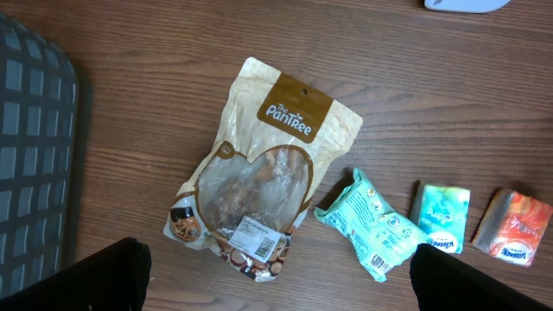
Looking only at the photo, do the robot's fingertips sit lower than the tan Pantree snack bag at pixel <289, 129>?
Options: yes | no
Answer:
yes
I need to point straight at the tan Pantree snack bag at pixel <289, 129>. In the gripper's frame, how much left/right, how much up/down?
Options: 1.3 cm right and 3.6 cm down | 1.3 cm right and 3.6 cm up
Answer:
1.3 cm right and 3.6 cm down
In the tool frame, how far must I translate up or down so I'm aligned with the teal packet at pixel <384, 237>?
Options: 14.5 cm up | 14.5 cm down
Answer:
14.5 cm down
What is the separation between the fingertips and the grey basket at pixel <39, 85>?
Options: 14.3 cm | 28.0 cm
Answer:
28.0 cm
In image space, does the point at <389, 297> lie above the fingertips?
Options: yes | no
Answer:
no
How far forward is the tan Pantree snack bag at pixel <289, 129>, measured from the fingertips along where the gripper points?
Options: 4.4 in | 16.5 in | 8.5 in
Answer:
8.5 in
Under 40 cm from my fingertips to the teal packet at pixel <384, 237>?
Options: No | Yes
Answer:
Yes
